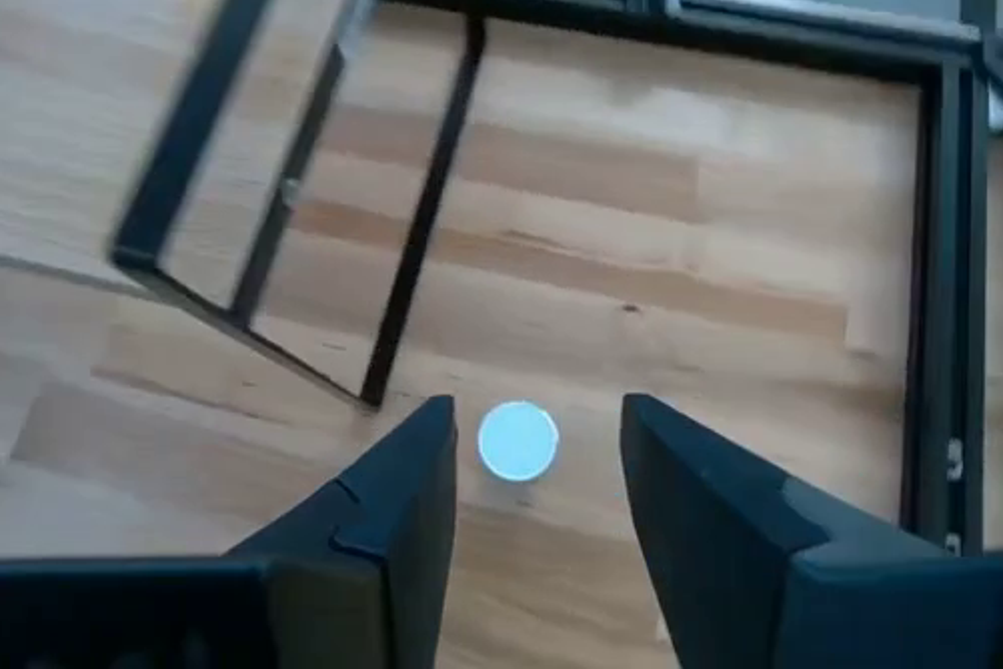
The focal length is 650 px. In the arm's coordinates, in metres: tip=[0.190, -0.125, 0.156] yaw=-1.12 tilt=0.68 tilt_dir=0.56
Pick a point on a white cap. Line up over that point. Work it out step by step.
White cap: pixel (517, 427)
Going straight down, the gripper lands at: (551, 469)
Error right in the image ≈ -0.011 m
Error up in the image ≈ 0.013 m
Image right, in the arm's axes = (cos(yaw), sin(yaw)) = (cos(-1.12), sin(-1.12)) = (0.436, -0.900)
Image up, in the arm's axes = (-sin(yaw), cos(yaw)) = (0.900, 0.436)
Move = error right * image right + error up * image up = -0.011 * (0.436, -0.900) + 0.013 * (0.900, 0.436) = (0.007, 0.016) m
Goal = tip + move = (0.190, -0.125) + (0.007, 0.016) = (0.197, -0.109) m
Length of the move = sqrt(0.007^2 + 0.016^2) = 0.017 m
Already lined up (within 0.02 m)? 0.017 < 0.02, so yes
